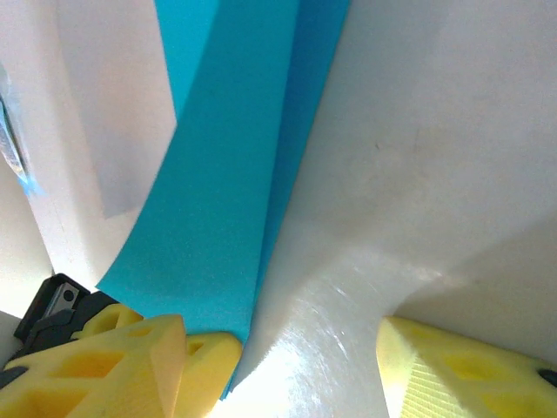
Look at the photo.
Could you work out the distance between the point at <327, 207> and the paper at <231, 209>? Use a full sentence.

The actual distance between the point at <327, 207> and the paper at <231, 209> is close to 31 mm.

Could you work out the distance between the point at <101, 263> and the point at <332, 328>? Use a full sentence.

The actual distance between the point at <101, 263> and the point at <332, 328> is close to 271 mm.

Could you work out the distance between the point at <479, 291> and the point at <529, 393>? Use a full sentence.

The actual distance between the point at <479, 291> and the point at <529, 393> is close to 20 mm.

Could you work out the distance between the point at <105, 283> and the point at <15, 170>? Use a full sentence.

The actual distance between the point at <105, 283> and the point at <15, 170> is close to 461 mm.

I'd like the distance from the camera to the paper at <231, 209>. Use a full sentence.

The distance between the lens and the paper at <231, 209> is 107 mm.

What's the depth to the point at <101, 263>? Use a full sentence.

Measured from the camera, the point at <101, 263> is 313 mm away.

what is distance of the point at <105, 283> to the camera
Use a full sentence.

The depth at the point at <105, 283> is 134 mm.

